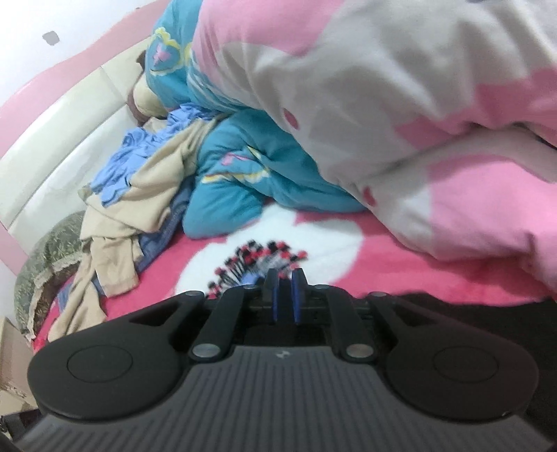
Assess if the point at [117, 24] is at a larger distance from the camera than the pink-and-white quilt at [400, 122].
yes

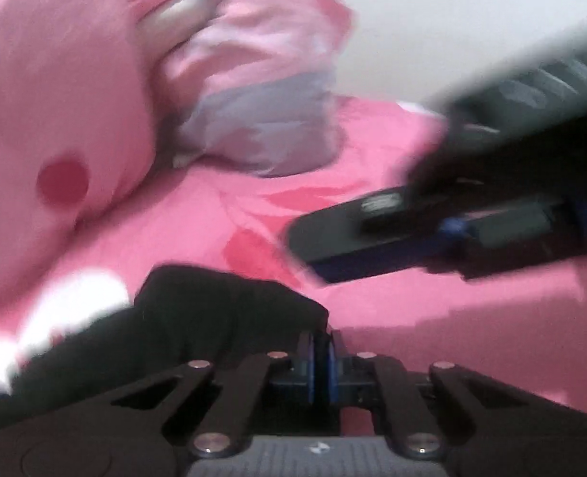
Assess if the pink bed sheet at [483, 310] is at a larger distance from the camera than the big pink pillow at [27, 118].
no

